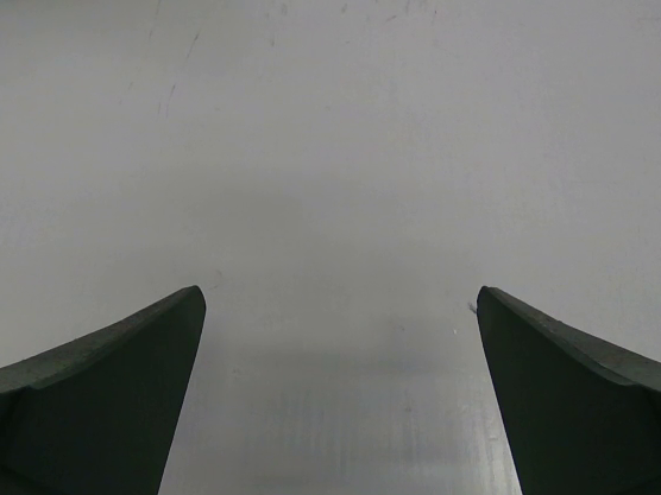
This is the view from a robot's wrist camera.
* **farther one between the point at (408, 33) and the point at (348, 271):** point at (408, 33)
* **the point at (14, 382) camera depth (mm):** 76
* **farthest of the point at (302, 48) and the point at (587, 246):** point at (302, 48)
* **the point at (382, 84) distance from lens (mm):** 251
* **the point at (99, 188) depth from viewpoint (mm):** 235
